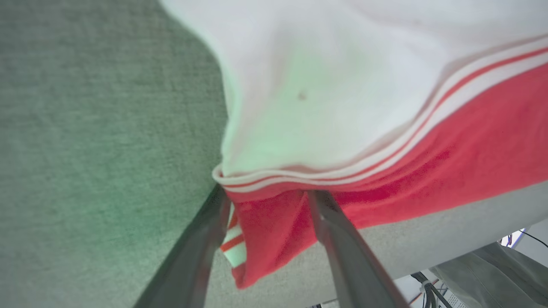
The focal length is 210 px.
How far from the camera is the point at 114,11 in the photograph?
5.3cm

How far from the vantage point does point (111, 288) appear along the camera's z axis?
0.095m

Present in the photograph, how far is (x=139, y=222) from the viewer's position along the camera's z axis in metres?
0.080

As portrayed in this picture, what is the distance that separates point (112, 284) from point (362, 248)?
0.363 ft

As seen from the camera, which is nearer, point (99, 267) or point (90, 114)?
point (90, 114)

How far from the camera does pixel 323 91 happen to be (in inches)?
2.89

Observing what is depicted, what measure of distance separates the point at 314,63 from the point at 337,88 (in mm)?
13

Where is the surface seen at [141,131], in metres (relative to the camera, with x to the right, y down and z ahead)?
(-0.042, -0.005, 0.066)

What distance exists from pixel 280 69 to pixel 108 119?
55 millimetres

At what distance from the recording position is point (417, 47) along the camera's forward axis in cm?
7.4

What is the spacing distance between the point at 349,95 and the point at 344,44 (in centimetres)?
1.8

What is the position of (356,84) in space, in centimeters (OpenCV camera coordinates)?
(3.0, -2.3, 7.5)

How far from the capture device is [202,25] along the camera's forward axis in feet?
0.181

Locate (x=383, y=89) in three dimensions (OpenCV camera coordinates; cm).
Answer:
(4.1, -2.2, 7.9)

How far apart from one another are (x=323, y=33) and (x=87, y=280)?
0.455 ft

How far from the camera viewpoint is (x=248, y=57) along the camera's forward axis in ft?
0.201

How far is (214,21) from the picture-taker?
5.5 cm

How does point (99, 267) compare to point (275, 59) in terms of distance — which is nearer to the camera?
point (275, 59)

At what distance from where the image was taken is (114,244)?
0.083 meters

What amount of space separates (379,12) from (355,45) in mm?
12
